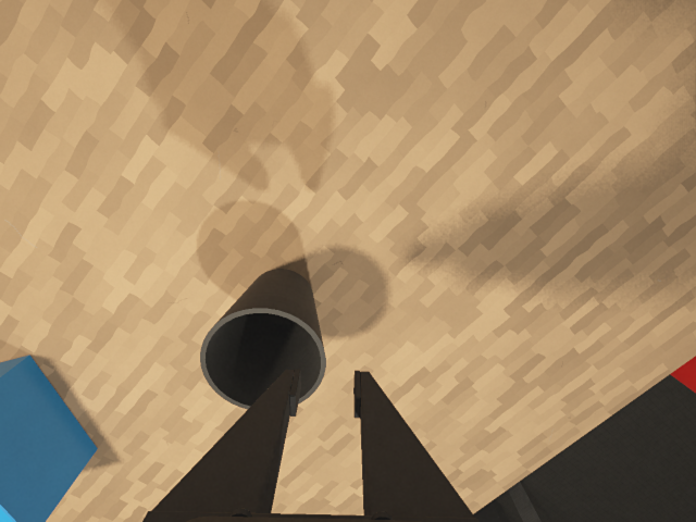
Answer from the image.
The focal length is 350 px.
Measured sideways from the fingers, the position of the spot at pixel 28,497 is 227 mm to the left.
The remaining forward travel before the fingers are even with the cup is 101 mm.
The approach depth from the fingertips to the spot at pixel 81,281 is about 118 mm.
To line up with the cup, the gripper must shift left.
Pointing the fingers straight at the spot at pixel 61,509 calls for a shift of 279 mm to the left and 254 mm down.
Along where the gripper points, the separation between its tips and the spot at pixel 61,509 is 116 mm.
